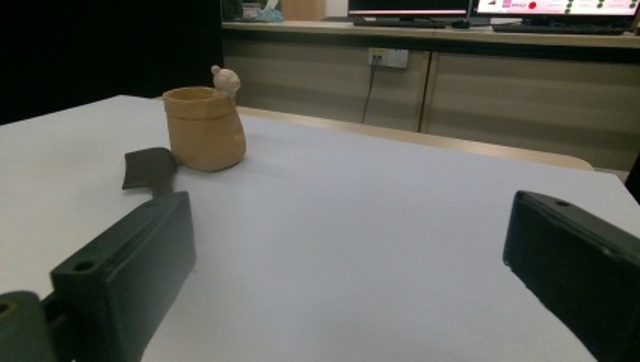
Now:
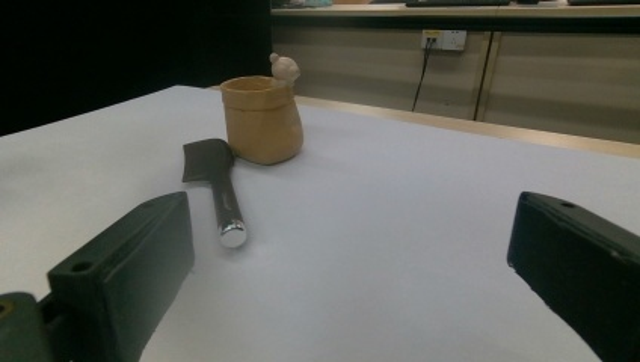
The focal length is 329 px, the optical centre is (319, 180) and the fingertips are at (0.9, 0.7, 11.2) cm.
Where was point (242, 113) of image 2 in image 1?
[184, 122]
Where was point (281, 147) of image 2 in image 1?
[224, 154]
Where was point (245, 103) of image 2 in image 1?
[187, 112]
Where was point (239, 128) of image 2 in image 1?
[181, 137]
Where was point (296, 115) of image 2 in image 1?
[238, 124]
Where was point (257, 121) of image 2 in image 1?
[199, 129]
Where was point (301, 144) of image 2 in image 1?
[243, 151]
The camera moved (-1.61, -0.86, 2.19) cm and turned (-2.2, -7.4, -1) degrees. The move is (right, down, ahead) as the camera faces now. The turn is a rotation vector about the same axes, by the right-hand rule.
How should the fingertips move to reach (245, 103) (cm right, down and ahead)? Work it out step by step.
Match in image 1: (187, 112)
Lens distortion: small, but the point shifts too little to triangulate reliably
Depth ≈ 31.8 cm
Right of the camera = (x − centre x) × depth / focal length = (245 − 319) × 31.8 / 329 = -7.2 cm
Down from the camera = (y − centre y) × depth / focal length = (103 − 180) × 31.8 / 329 = -7.4 cm
From the fingertips = (right, down, depth) − fingertips = (-7.2, -7.4, 31.8) − (0.9, 0.7, 11.2) = (-8.1, -8.1, 20.6) cm
Between the fingers? no
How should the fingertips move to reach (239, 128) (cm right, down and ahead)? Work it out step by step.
Match in image 1: (181, 137)
Lens distortion: small
With the camera's turn undone = (181, 137) rotated by (2.2, 7.4, 1) degrees = (229, 124)
Shift in x = 229 − 239 = -10 px
Pixels from centre = 229 − 319 = -90 px
Depth = (focal length × move right − pixels from centre × move ahead) / shift = (329 × (-1.61) − (-90) × 2.19) / (-10) = (-529.69 − (-197.1)) / (-10) = -332.59 / (-10) = 33.3 cm
Right of the camera = (x − centre x) × depth / focal length = (239 − 319) × 33.3 / 329 = -8.1 cm
Down from the camera = (y − centre y) × depth / focal length = (128 − 180) × 33.3 / 329 = -5.3 cm
From the fingertips = (right, down, depth) − fingertips = (-8.1, -5.3, 33.3) − (0.9, 0.7, 11.2) = (-9.0, -6.0, 22.1) cm
Between the fingers? no
